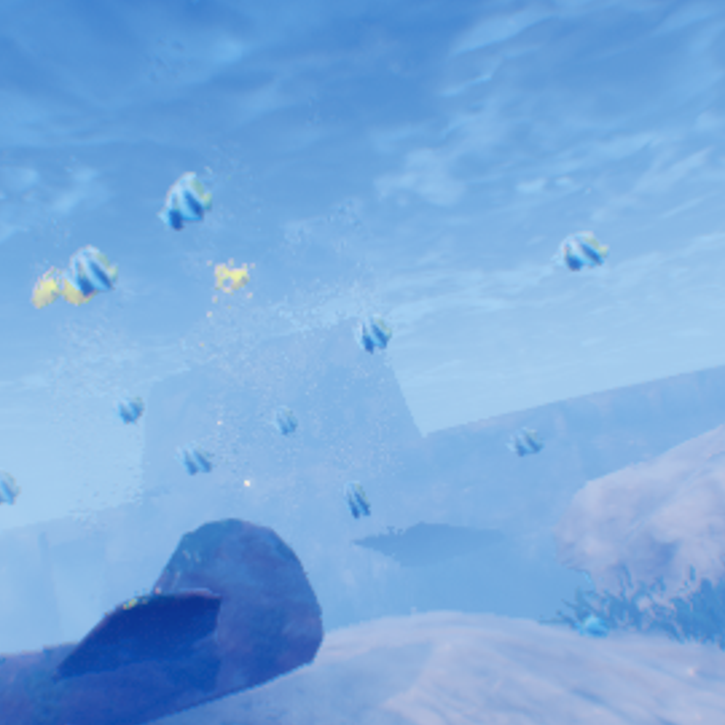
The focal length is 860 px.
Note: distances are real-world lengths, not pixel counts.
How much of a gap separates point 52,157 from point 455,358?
35099 millimetres

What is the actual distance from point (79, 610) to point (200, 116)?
80.2 ft

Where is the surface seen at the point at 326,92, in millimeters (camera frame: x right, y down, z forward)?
(-735, -5352, 17942)

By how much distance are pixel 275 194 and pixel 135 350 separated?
52.0ft

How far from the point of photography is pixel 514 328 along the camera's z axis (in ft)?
149

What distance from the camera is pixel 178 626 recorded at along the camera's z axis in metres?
7.51

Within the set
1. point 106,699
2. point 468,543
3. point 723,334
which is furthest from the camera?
point 723,334

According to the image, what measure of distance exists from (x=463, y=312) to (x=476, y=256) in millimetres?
8676

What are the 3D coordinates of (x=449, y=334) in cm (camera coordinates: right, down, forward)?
(443, -123, 4397)

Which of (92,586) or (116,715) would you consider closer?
(116,715)

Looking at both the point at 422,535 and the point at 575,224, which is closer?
the point at 422,535

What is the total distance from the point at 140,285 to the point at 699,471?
719 inches

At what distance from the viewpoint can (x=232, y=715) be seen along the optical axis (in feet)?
31.6

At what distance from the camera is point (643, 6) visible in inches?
665

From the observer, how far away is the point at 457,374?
57.6 m

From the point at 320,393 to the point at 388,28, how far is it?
1493 cm

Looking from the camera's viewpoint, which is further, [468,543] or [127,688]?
[468,543]

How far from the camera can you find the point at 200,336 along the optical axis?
35.8m

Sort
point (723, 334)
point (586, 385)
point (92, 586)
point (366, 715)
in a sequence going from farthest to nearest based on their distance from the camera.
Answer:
point (586, 385)
point (723, 334)
point (92, 586)
point (366, 715)

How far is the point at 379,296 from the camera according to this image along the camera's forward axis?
34.4 metres

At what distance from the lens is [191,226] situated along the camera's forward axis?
935 inches

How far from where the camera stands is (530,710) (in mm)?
10381

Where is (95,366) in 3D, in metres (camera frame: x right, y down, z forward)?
(-11.71, 0.34, 37.72)
